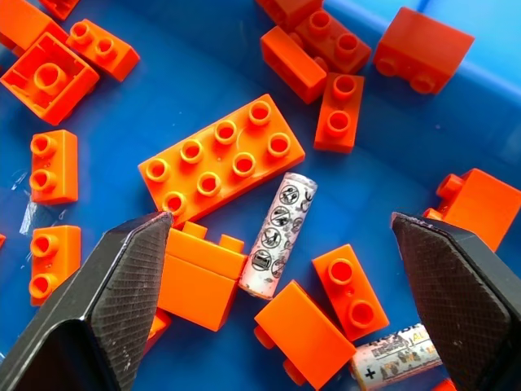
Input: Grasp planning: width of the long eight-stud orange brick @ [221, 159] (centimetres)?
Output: 3.3 centimetres
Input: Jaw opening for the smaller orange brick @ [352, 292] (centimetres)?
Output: 1.6 centimetres
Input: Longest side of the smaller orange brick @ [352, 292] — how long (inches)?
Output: 1.2 inches
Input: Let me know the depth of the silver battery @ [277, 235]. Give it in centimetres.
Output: 12.2 centimetres
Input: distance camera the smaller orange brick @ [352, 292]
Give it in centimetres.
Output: 11.7 centimetres
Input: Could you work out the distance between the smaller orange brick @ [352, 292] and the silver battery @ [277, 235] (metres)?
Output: 0.034 metres
